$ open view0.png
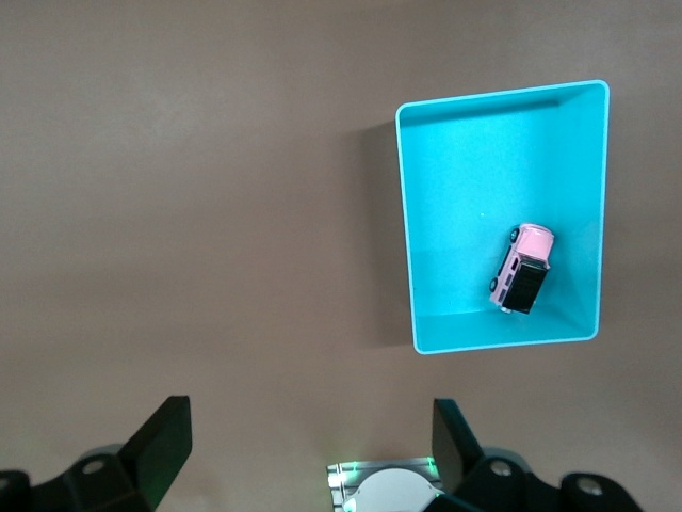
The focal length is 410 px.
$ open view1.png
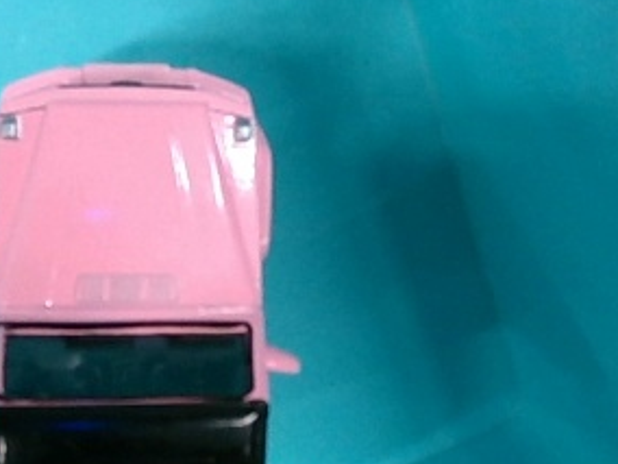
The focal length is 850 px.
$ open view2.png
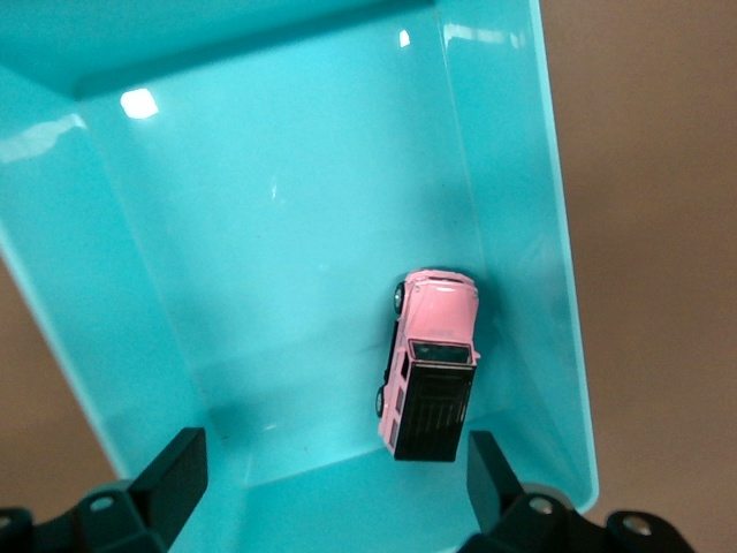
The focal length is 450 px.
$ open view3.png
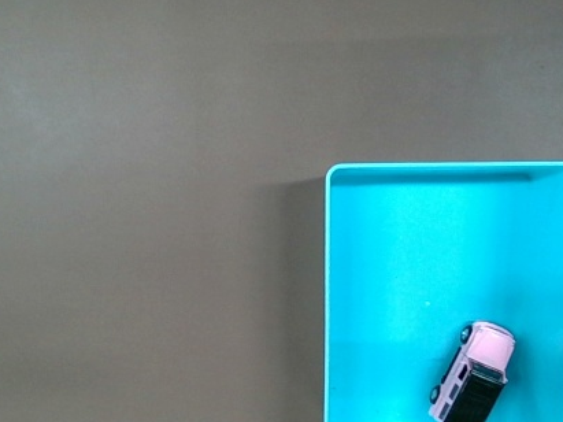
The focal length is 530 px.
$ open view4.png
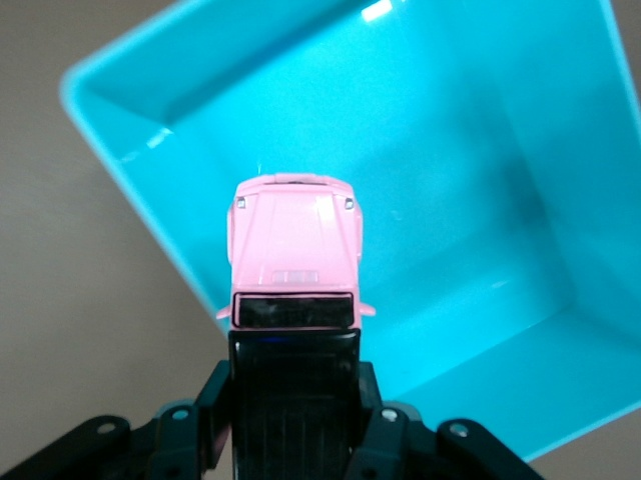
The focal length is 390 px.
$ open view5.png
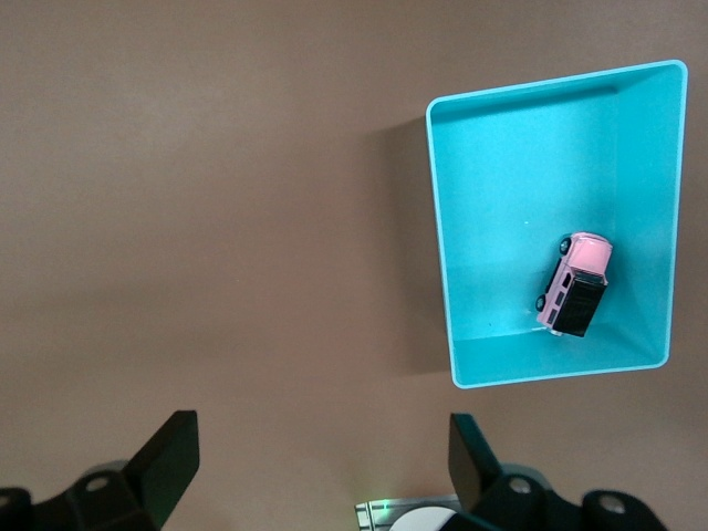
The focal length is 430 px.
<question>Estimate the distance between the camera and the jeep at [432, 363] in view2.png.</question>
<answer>About 296 mm.</answer>
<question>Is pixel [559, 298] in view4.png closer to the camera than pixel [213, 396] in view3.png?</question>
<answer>Yep.</answer>
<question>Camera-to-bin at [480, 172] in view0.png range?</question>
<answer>About 602 mm.</answer>
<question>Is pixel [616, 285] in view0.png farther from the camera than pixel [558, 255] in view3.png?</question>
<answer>Yep.</answer>
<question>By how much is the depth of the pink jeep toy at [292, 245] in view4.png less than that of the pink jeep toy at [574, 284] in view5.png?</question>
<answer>353 mm.</answer>
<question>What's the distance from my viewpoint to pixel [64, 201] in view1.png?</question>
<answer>About 141 mm.</answer>
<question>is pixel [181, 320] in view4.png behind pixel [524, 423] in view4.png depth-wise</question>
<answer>Yep.</answer>
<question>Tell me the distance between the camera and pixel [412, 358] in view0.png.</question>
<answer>About 678 mm.</answer>
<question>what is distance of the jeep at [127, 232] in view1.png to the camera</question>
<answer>About 144 mm.</answer>
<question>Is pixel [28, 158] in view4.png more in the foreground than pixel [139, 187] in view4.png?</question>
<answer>Nope.</answer>
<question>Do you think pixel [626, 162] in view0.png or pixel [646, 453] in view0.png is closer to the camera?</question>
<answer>Pixel [626, 162] in view0.png.</answer>
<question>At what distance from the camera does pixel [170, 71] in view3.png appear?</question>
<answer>About 617 mm.</answer>
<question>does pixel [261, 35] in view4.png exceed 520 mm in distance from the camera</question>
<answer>Nope.</answer>
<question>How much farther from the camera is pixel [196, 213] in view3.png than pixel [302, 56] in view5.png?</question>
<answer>116 mm.</answer>
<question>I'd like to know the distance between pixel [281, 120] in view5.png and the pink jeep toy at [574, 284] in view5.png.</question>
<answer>About 403 mm.</answer>
